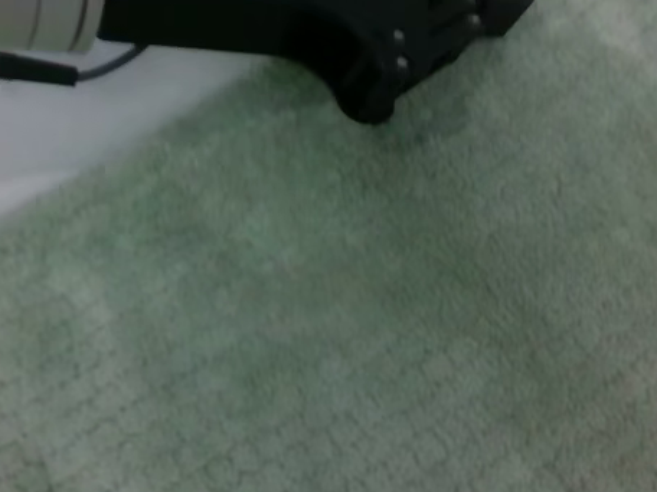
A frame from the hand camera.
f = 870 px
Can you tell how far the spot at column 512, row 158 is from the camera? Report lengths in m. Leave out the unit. 0.29
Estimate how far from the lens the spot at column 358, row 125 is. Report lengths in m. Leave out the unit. 0.30
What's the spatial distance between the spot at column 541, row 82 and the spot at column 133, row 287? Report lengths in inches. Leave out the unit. 6
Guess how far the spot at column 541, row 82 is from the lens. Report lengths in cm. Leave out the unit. 30
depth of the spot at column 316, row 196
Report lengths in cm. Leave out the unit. 29
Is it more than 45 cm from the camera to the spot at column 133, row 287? No.
